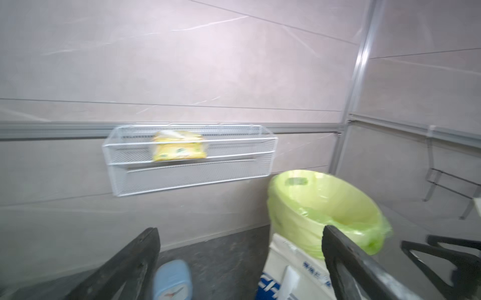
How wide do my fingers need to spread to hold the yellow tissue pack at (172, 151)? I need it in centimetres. Approximately 7.1 centimetres
